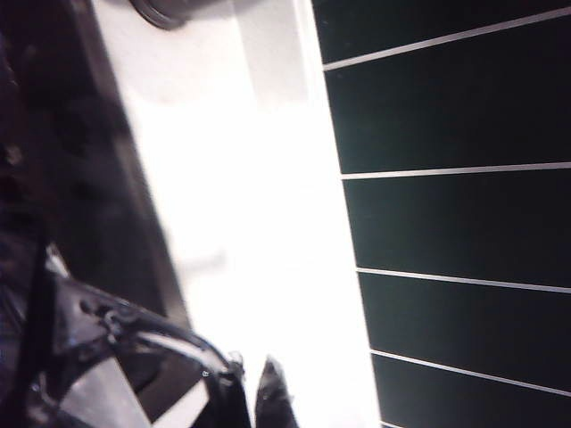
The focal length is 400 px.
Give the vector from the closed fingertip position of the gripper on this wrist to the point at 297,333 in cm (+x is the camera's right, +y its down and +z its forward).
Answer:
(1.5, 6.9, 26.1)

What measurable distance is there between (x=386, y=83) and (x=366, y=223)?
0.101m

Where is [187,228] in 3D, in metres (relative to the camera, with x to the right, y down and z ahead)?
(-0.065, 0.010, 0.255)

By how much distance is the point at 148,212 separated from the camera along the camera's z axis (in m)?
0.225

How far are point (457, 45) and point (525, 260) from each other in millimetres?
136

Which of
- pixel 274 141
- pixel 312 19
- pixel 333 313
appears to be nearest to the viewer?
pixel 312 19

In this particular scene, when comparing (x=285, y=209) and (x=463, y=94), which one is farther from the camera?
(x=285, y=209)

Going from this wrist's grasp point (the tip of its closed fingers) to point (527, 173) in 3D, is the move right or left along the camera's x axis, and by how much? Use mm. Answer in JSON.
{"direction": "right", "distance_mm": 144}

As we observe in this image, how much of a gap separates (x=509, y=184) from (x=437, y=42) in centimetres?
9.3

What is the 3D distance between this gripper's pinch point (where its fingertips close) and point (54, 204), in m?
0.139

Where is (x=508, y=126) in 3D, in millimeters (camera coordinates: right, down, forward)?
(123, -49, 229)

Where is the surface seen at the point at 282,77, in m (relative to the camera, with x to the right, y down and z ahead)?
(-0.006, -0.093, 0.280)

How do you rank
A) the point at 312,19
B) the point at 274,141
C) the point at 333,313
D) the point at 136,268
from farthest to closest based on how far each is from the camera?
the point at 333,313 → the point at 274,141 → the point at 312,19 → the point at 136,268

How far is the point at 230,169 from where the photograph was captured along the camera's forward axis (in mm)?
285

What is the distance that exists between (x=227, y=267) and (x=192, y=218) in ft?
0.154

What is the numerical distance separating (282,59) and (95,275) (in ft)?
0.586

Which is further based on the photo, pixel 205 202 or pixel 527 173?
pixel 205 202

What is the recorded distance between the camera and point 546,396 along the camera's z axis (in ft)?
0.904

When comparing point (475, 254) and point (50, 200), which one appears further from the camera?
point (475, 254)

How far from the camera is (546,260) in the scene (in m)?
0.245

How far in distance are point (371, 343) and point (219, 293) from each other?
14.4 cm

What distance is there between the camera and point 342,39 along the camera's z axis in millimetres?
261

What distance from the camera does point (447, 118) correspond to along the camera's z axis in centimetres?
24.5

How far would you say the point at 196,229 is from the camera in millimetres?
261

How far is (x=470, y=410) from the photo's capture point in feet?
1.026

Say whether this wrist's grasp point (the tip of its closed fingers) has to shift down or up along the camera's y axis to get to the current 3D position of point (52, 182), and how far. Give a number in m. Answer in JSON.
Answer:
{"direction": "up", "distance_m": 0.051}

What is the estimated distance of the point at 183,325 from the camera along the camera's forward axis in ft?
0.813
